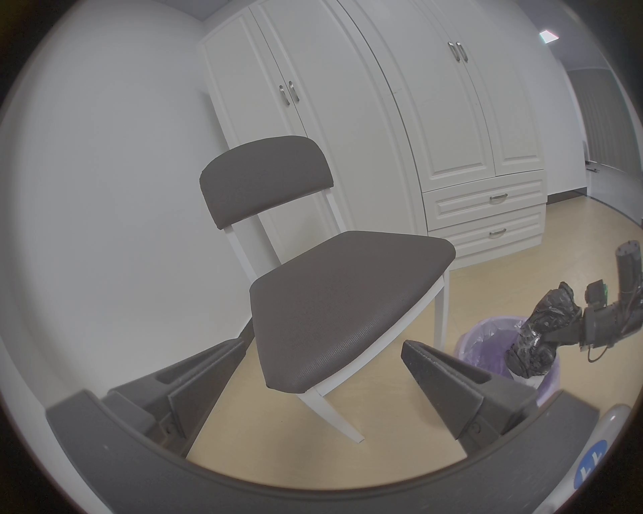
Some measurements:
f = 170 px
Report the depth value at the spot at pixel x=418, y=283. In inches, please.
9.0 in.
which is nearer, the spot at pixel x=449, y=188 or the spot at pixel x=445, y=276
The spot at pixel x=445, y=276.
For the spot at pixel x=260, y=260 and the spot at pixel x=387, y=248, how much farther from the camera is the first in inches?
31.0 in.
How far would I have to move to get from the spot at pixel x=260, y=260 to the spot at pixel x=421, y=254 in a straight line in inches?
40.8 in.
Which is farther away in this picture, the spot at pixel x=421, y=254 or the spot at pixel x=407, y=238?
The spot at pixel x=407, y=238.
